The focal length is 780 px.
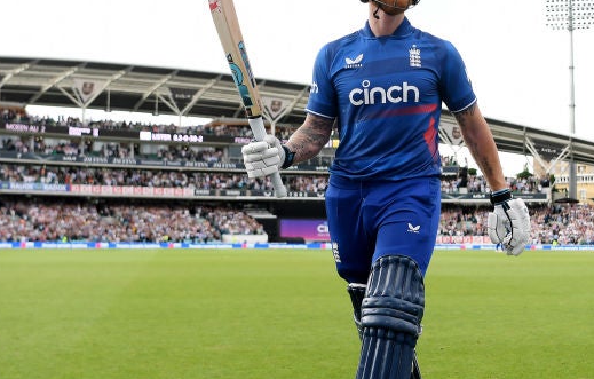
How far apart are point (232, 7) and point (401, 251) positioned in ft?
6.76

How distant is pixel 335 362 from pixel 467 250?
150 ft

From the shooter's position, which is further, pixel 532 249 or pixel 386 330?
pixel 532 249

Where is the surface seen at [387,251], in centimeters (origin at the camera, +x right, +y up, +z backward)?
(50, -34, -433)

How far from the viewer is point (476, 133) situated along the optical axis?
4882 millimetres

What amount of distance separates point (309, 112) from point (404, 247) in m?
1.30

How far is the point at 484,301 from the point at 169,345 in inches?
293

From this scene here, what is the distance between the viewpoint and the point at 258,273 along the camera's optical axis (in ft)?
84.2

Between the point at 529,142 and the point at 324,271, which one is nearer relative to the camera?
the point at 324,271

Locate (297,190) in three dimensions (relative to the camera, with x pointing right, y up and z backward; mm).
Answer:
(93, -74, -69096)

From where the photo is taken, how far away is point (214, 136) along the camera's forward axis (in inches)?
2893

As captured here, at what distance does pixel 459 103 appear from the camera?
473 centimetres

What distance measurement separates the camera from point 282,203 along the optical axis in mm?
69644

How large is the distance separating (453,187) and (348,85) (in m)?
68.9

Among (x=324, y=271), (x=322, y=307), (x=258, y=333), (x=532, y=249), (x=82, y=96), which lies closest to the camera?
(x=258, y=333)

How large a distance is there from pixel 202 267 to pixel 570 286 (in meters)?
15.1

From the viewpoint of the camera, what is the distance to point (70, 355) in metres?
8.92

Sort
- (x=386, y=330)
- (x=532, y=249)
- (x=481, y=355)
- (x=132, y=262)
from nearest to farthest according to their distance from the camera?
(x=386, y=330) < (x=481, y=355) < (x=132, y=262) < (x=532, y=249)

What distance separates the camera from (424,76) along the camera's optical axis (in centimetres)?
457

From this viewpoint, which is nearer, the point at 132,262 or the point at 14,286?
the point at 14,286

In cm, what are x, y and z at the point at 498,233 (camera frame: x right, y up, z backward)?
(125, -27, -479)

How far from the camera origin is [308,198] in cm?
6316

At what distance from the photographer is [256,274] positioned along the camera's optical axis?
81.9 ft
